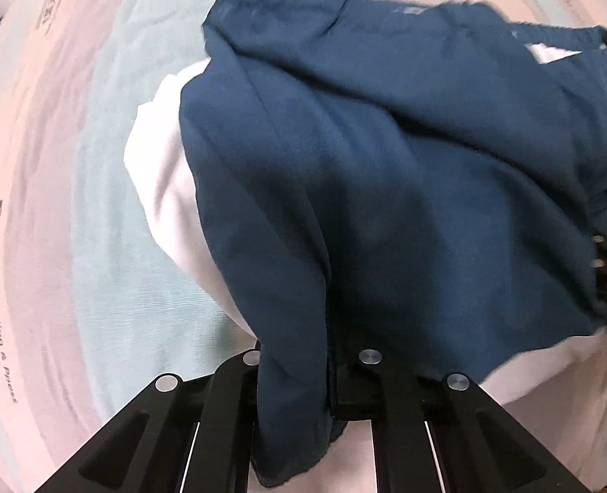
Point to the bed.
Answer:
(61,175)

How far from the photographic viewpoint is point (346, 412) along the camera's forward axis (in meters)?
0.067

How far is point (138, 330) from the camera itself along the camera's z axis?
13.8 cm

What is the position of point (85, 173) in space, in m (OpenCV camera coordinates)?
(-0.191, -0.062, 0.188)

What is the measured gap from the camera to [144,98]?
194 mm

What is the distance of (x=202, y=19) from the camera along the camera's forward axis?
0.202 meters

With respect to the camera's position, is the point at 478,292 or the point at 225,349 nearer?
the point at 478,292

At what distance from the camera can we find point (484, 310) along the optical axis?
105 mm

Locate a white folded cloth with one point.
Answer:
(162,194)

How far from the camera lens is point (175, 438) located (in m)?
0.054

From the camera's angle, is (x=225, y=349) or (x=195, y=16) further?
(x=195, y=16)

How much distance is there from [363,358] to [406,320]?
0.036m

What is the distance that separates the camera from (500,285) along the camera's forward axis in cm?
10.5

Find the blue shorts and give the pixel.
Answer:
(406, 175)

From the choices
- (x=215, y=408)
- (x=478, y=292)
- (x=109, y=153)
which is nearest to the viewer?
(x=215, y=408)

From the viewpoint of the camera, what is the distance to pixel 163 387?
0.213 feet

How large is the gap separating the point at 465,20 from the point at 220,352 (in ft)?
0.877

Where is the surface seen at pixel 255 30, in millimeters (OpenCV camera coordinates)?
(-31, -131, 135)

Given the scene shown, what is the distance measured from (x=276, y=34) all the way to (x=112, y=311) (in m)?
0.193

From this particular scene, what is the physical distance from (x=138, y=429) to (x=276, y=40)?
0.185m
